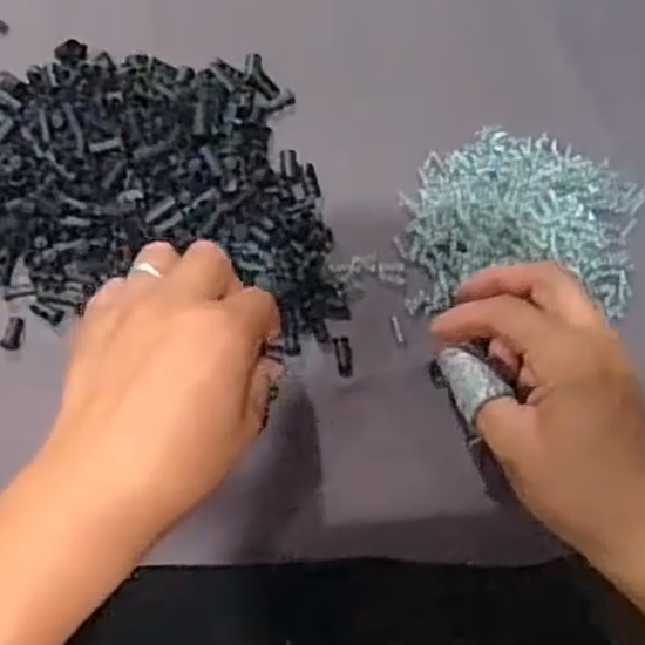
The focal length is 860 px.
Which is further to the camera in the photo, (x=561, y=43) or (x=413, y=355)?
(x=561, y=43)

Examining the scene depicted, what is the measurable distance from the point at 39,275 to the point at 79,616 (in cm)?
19.1

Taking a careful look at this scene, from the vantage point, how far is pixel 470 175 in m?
0.451

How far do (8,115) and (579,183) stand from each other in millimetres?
303

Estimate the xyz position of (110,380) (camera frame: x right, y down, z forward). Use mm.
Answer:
(-81, 22, 333)

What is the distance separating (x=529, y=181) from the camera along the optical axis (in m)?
0.445

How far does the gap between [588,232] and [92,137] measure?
0.257 m

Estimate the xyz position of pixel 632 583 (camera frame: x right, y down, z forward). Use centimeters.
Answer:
(12.6, 10.6, 34.5)

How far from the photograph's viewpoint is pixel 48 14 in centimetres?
52.4

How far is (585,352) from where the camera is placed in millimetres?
345

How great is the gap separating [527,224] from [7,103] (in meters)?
0.281

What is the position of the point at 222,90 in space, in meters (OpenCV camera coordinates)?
(-0.054, -0.125, 0.472)

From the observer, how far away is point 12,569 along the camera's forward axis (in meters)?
0.301

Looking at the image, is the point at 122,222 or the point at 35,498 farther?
the point at 122,222

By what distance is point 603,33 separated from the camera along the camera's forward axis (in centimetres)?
52.4

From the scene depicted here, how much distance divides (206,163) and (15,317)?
0.123m

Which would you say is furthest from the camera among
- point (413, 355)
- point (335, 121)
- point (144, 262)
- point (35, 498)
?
point (335, 121)

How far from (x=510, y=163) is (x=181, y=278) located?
19.2 centimetres

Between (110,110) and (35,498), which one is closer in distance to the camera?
(35,498)

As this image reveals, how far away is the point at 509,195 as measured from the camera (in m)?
0.442

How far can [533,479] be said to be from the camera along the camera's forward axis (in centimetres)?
35.8

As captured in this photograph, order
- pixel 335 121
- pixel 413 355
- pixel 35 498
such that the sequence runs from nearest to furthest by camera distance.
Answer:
pixel 35 498, pixel 413 355, pixel 335 121

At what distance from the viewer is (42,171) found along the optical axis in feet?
1.442
